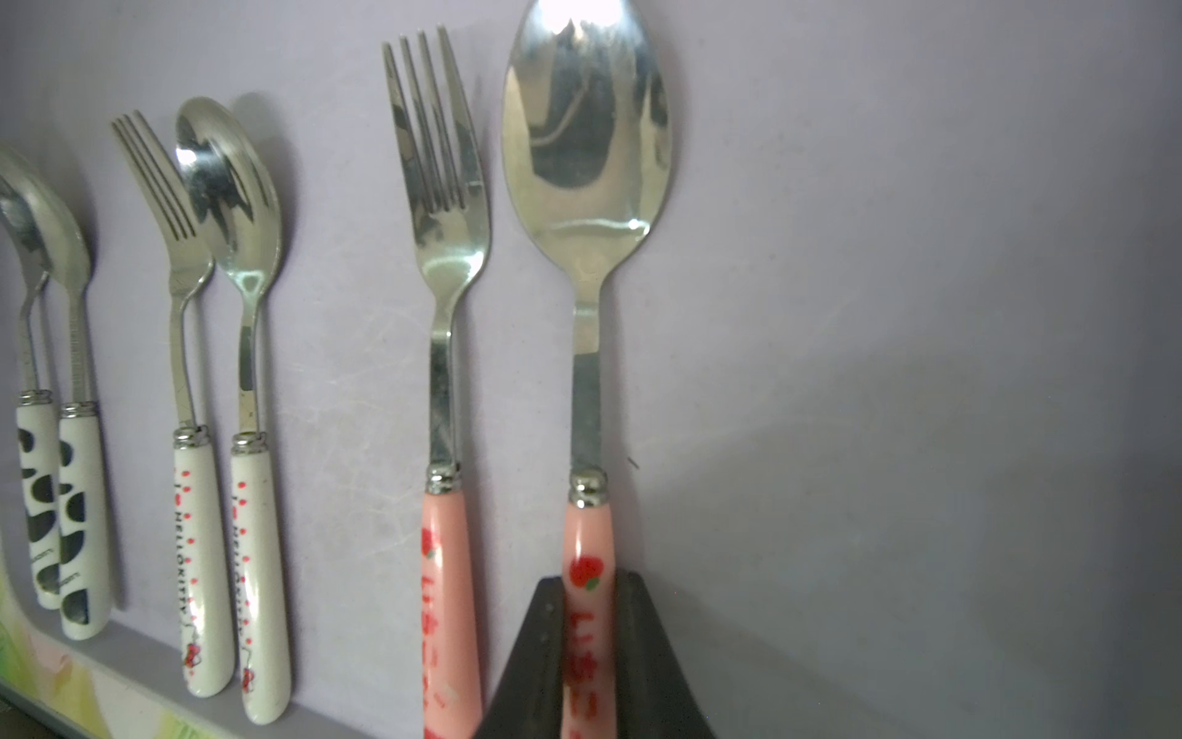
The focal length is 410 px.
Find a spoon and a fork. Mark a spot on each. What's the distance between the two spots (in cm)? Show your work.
Spoon: pixel (223, 173), depth: about 11.6 cm
Fork: pixel (207, 627), depth: about 14.0 cm
Gap in the image plane: about 13.6 cm
Depth gap = 14.0 - 11.6 = 2.4 cm
Straight-line distance = sqrt(gap in the image plane^2 + depth gap^2) = sqrt(13.6^2 + 2.4^2) = 13.8 cm
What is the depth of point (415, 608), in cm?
11.8
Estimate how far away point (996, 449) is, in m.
0.073
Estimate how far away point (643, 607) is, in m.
0.081
